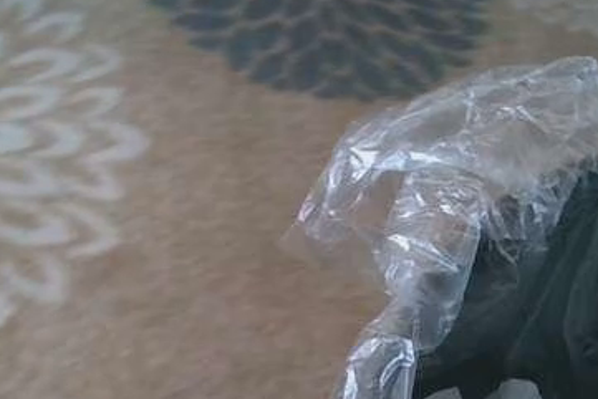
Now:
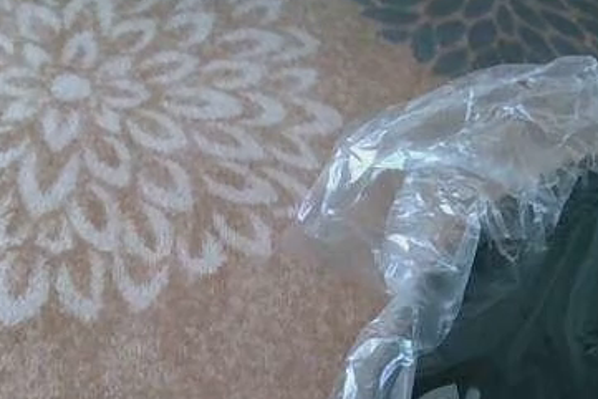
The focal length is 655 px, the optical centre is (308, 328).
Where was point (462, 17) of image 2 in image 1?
[282, 18]
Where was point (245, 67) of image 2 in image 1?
[38, 91]
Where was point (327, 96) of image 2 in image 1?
[131, 117]
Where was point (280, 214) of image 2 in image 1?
[77, 253]
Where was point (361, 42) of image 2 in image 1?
[170, 53]
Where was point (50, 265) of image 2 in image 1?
out of view
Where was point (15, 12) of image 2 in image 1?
out of view
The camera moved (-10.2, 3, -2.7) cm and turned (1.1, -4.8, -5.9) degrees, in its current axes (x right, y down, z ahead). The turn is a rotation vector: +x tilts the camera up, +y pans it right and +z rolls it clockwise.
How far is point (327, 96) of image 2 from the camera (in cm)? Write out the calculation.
Match in image 1: (131, 117)
Lens distortion: small
Without the rotation = (131, 117) rotated by (-1.1, 4.8, 5.9) degrees = (211, 120)
Disparity in x = 211 - 327 = -116 px
Pixels from centre = 211 - 308 = -97 px
Depth = (focal length · move right - pixels from centre · move ahead) / disparity = (655 · (-10.2) - (-97) · (-2.7)) / (-116) = (-6681 - 261.9) / (-116) = -6942.9 / (-116) = 59.9 cm
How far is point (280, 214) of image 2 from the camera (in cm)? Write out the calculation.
Match in image 1: (77, 253)
Lens distortion: small
Without the rotation = (77, 253) rotated by (-1.1, 4.8, 5.9) degrees = (145, 247)
Disparity in x = 145 - 280 = -135 px
Pixels from centre = 145 - 308 = -163 px
Depth = (focal length · move right - pixels from centre · move ahead) / disparity = (655 · (-10.2) - (-163) · (-2.7)) / (-135) = (-6681 - 440.1) / (-135) = -7121.1 / (-135) = 52.7 cm
